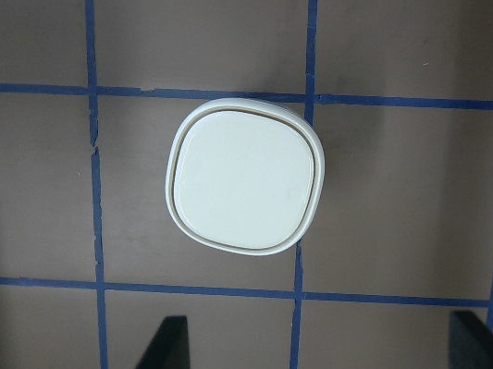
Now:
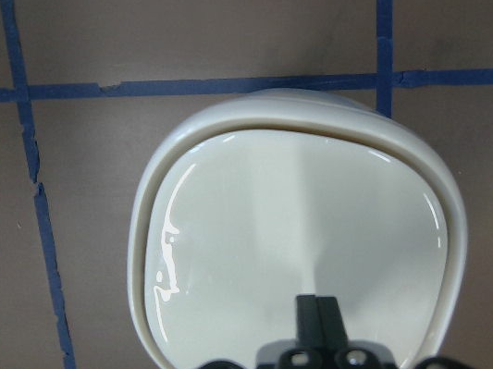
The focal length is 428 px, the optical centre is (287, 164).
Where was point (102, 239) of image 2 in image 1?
[131, 185]
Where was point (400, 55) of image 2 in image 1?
[319, 85]
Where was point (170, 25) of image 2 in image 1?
[187, 57]
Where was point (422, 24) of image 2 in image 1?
[331, 68]
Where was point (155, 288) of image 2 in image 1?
[179, 182]
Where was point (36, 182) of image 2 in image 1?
[94, 146]
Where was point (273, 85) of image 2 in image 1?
[245, 97]
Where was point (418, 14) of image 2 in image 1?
[329, 62]
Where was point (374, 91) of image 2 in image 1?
[303, 104]
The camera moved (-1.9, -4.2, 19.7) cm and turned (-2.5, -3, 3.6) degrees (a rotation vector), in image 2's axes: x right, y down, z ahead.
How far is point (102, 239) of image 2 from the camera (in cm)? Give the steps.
In image 1: (131, 185)
Lens distortion: small
Corrected for the turn = (131, 185) rotated by (2.5, 3, -3.6) degrees = (157, 175)
Disparity in y = 175 − 239 = -64 px
Pixels from centre = 175 − 164 = 11 px
Depth = (focal length × move down − pixels from centre × move ahead) / disparity = (428 × (-4.2) − 11 × 19.7) / (-64) = (-1797.6 − 216.7) / (-64) = -2014.3 / (-64) = 31.5 cm
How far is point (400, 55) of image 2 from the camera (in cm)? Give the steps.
In image 1: (319, 85)
Lens distortion: small
Corrected for the turn = (319, 85) rotated by (2.5, 3, -3.6) degrees = (336, 62)
Disparity in x = 336 − 400 = -64 px
Pixels from centre = 336 − 287 = 49 px
Depth = (focal length × move right − pixels from centre × move ahead) / disparity = (428 × (-1.9) − 49 × 19.7) / (-64) = (-813.2 − 965.3) / (-64) = -1778.5 / (-64) = 27.8 cm
